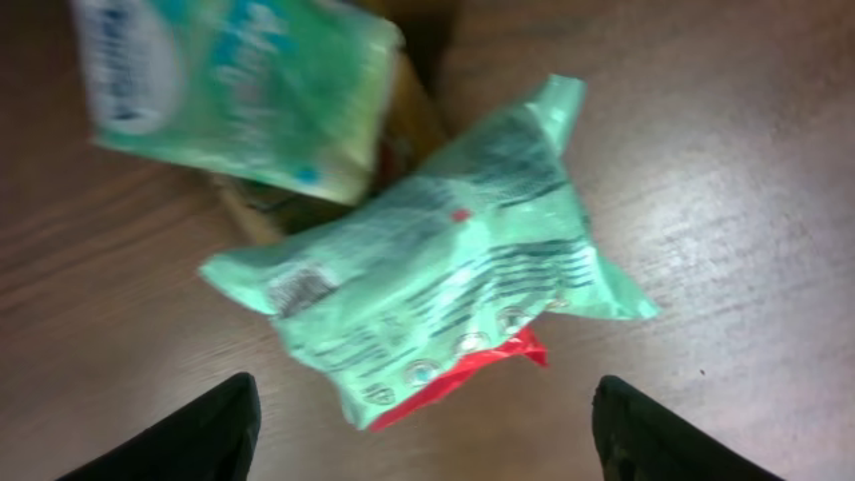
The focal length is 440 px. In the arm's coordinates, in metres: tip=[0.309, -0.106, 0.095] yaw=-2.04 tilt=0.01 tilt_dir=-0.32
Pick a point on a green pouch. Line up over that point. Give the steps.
Green pouch: pixel (454, 267)
Going straight down, the gripper lands at: (423, 318)
Error right in the picture: about 0.008 m
Error up in the picture: about 0.017 m
Picture right, in the arm's axes = (cos(yaw), sin(yaw)) = (cos(-2.04), sin(-2.04)) = (-0.452, -0.892)
Picture up, in the arm's axes = (-sin(yaw), cos(yaw)) = (0.892, -0.452)
Move = error right * picture right + error up * picture up = 0.008 * (-0.452, -0.892) + 0.017 * (0.892, -0.452) = (0.012, -0.015) m
Target = tip + move = (0.309, -0.106) + (0.012, -0.015) = (0.321, -0.121) m
Length of the move = sqrt(0.012^2 + (-0.015)^2) = 0.019 m
Lined up before moving (within 0.02 m)? 0.019 < 0.02, so yes
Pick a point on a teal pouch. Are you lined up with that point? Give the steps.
Teal pouch: pixel (241, 80)
Going straight down, the gripper lands at: (423, 318)
Error right in the picture: about -0.046 m
Error up in the picture: about 0.063 m
Picture right, in the arm's axes = (cos(yaw), sin(yaw)) = (cos(-2.04), sin(-2.04)) = (-0.452, -0.892)
Picture up, in the arm's axes = (-sin(yaw), cos(yaw)) = (0.892, -0.452)
Move = error right * picture right + error up * picture up = -0.046 * (-0.452, -0.892) + 0.063 * (0.892, -0.452) = (0.077, 0.013) m
Target = tip + move = (0.309, -0.106) + (0.077, 0.013) = (0.386, -0.093) m
Length of the move = sqrt(0.077^2 + 0.013^2) = 0.078 m
Lined up (within 0.02 m)? 0.078 >= 0.02, so no
